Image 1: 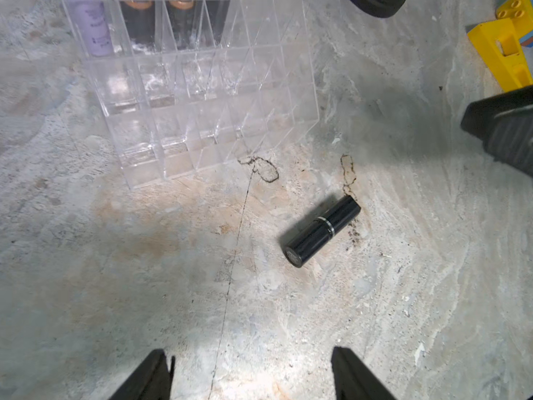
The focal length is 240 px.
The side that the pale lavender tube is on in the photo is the left.
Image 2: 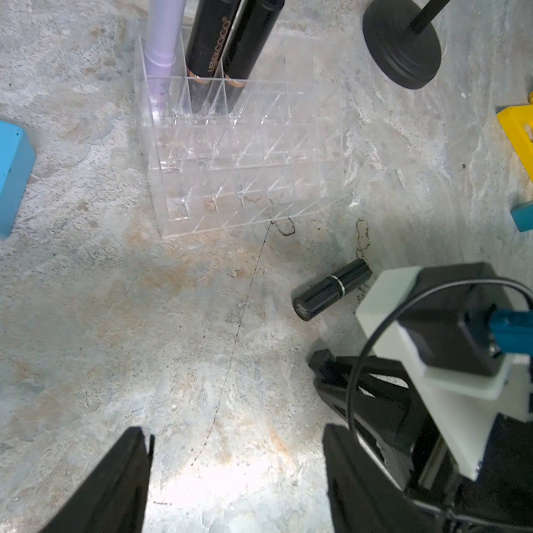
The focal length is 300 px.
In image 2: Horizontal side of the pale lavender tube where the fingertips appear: right
